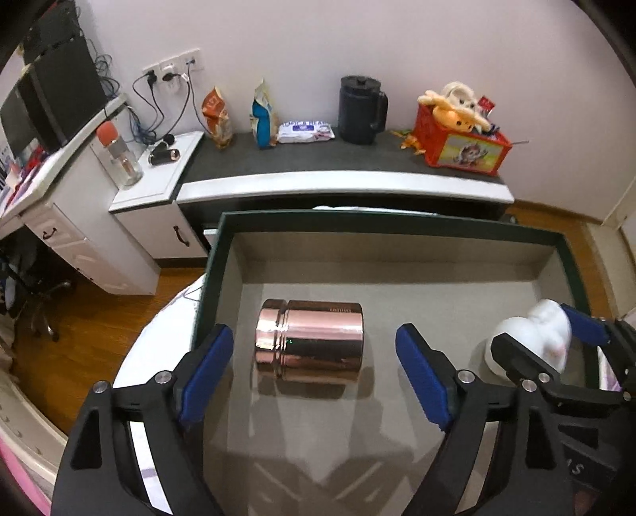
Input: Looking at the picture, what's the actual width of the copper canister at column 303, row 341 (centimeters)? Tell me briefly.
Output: The copper canister at column 303, row 341 measures 5.6 cm across.
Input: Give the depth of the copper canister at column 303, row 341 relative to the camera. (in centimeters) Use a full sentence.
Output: The copper canister at column 303, row 341 sits 11.9 cm from the camera.
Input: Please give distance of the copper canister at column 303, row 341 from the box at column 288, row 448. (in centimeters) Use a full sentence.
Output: As the crow flies, the copper canister at column 303, row 341 to the box at column 288, row 448 is 7.6 cm.
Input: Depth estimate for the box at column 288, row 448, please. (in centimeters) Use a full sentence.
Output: In this image, the depth of the box at column 288, row 448 is roughly 11.8 cm.
